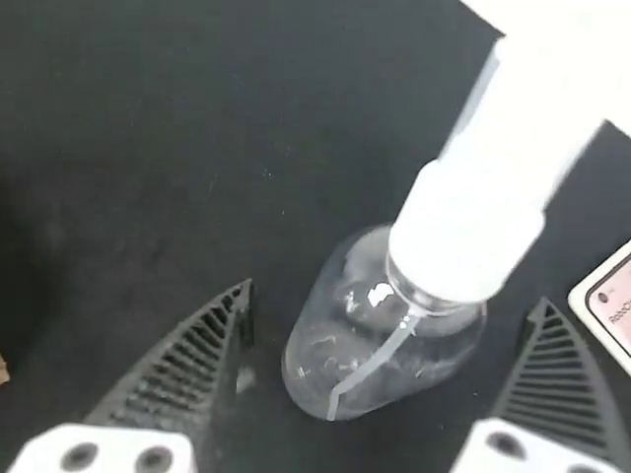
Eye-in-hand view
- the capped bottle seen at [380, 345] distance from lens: 10.2 cm
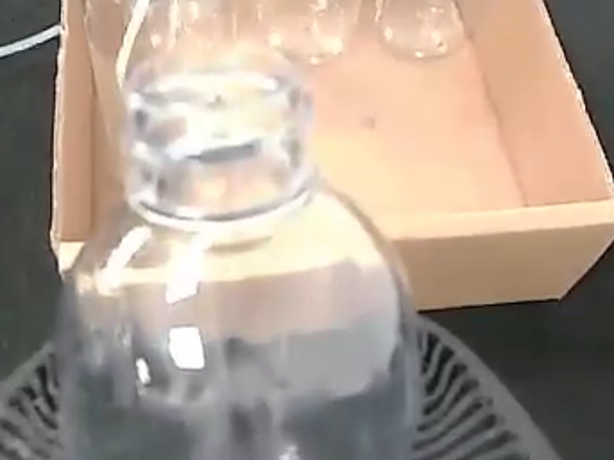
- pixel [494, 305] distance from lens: 25.7 cm
